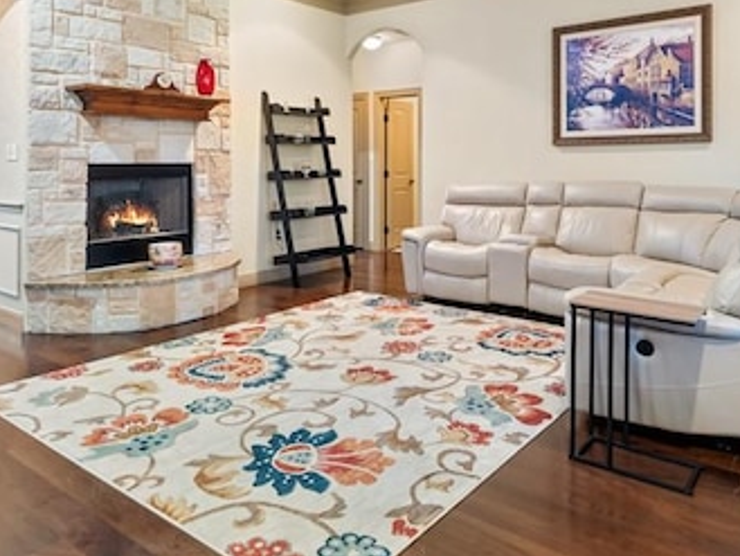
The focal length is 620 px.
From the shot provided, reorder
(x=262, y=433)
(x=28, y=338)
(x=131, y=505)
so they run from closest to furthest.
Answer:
(x=131, y=505) → (x=262, y=433) → (x=28, y=338)

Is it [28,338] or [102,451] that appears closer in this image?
[102,451]

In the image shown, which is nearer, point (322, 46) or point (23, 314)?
point (23, 314)

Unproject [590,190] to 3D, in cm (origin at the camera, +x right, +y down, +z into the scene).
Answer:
(183, -75, 509)

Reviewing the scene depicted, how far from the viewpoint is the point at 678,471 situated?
2.53 metres

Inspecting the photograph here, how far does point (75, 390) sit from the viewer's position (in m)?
3.34

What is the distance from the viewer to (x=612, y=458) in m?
2.64

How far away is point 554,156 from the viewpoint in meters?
5.56

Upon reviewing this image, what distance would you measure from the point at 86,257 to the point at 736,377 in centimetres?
430

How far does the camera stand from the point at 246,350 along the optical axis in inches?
158

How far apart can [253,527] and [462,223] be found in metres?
3.95

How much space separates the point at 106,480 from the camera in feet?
8.03

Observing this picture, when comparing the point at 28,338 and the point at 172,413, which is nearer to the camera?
the point at 172,413

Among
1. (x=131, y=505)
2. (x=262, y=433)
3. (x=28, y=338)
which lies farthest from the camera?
(x=28, y=338)

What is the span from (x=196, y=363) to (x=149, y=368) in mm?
263

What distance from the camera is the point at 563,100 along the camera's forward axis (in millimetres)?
5393

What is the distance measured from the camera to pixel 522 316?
16.3 feet

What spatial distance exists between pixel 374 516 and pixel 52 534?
1.04m

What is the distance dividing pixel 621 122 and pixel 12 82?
15.9ft

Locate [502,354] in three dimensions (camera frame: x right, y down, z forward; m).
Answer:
(0.82, 0.45, 3.89)

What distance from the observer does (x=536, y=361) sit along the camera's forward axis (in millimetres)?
3767

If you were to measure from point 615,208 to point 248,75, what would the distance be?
357 centimetres

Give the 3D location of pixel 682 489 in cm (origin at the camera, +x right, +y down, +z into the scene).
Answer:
(115, 76, 238)
